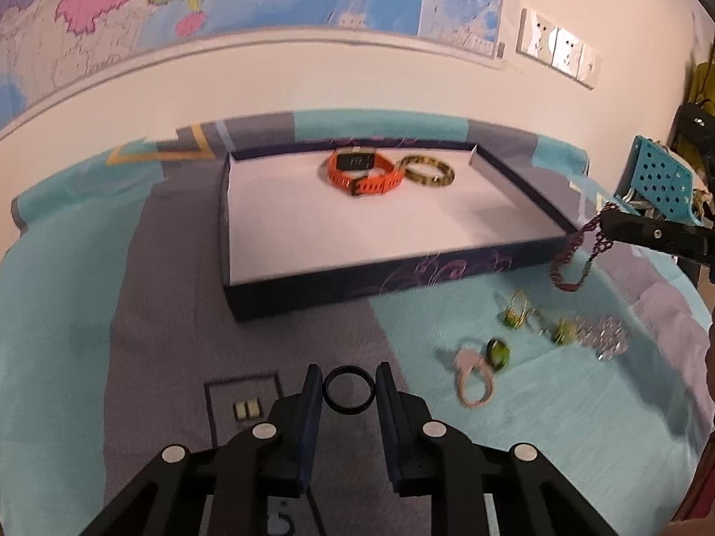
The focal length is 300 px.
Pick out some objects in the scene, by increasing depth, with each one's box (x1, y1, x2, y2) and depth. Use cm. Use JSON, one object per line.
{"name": "pink hair tie", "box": [455, 347, 494, 409], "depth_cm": 16.1}
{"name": "white box", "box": [222, 150, 567, 319], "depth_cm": 21.3}
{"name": "orange smartwatch", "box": [328, 147, 404, 196], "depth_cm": 28.5}
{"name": "brown beaded bracelet", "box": [397, 155, 455, 187], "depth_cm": 28.6}

